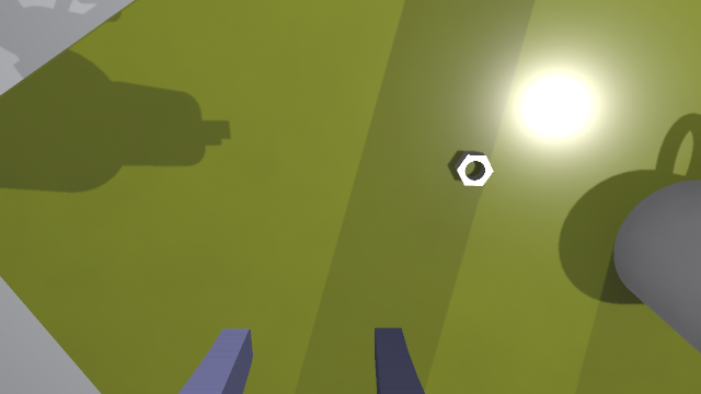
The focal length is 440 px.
- how far is it the surface at (x=658, y=362) to the nut located at (x=478, y=177)
Tell me briefly.
- Somewhere around 19.6 cm.
- Checking: how far is the surface at (x=83, y=166) from my camera right now? Tell me briefly.
- Depth: 29.6 cm.
- What's the 3D distance the surface at (x=205, y=246) to the surface at (x=358, y=226)? Tell me briefly.
- Roughly 10.8 cm.
- Looking at this photo, what's the depth of the nut located at (x=478, y=177)? Answer in a sentence.
- That's 27.8 cm.
